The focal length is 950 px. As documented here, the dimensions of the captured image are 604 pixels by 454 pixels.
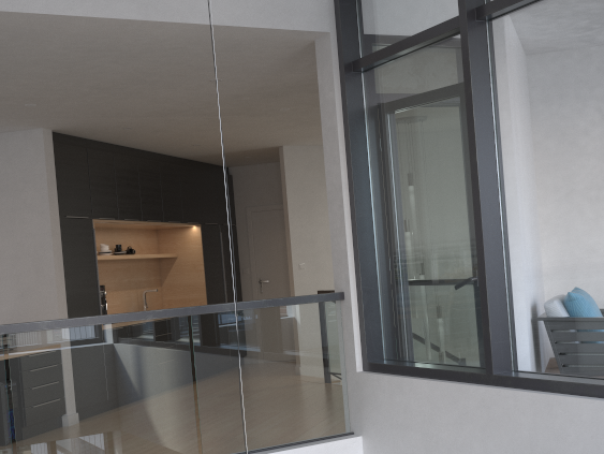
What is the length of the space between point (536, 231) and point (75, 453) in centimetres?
270

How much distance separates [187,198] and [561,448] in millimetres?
7947

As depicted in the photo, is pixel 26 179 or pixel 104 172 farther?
pixel 104 172

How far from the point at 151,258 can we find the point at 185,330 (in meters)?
6.09

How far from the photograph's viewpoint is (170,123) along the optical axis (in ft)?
29.7

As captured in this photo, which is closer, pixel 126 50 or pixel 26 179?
pixel 126 50

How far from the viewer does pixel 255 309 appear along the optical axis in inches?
224

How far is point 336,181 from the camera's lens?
5959 mm

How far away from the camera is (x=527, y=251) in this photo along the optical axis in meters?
4.65

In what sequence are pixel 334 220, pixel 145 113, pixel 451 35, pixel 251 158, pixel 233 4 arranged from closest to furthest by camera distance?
1. pixel 451 35
2. pixel 233 4
3. pixel 334 220
4. pixel 145 113
5. pixel 251 158

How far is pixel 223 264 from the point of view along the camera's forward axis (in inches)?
492

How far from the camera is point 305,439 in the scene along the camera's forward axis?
5765mm

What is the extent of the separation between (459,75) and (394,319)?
5.08 ft

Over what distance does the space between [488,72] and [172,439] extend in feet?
8.73

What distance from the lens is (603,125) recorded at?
13.7ft

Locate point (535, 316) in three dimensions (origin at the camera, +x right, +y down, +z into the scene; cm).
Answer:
(115, 44, 461)

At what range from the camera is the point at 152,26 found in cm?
553

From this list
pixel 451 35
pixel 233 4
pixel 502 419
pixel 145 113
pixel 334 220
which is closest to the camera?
pixel 502 419

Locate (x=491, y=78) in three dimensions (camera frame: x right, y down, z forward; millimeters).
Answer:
(965, -751, 4836)

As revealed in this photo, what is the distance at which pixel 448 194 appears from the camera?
520 cm

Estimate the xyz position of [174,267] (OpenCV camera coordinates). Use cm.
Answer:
(-160, 52, 1204)

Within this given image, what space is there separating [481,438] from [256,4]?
2820 mm

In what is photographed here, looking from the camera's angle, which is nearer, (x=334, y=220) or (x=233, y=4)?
(x=233, y=4)
